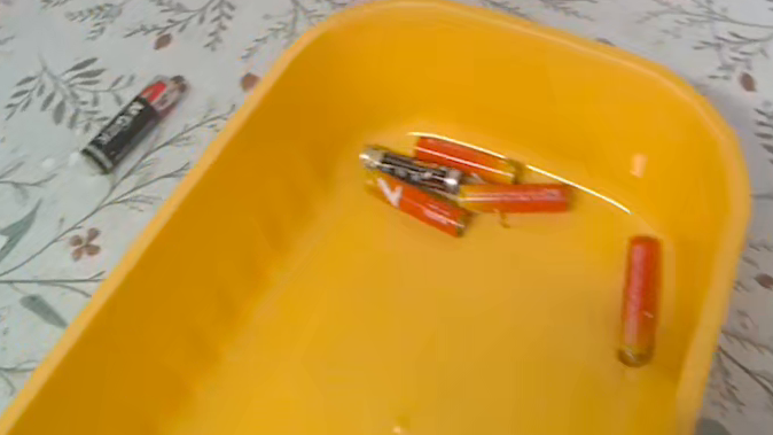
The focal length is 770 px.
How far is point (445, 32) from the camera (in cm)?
29.6
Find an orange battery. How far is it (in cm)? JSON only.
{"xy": [639, 292], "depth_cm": 27.3}
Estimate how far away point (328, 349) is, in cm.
28.0
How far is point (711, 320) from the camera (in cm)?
20.5
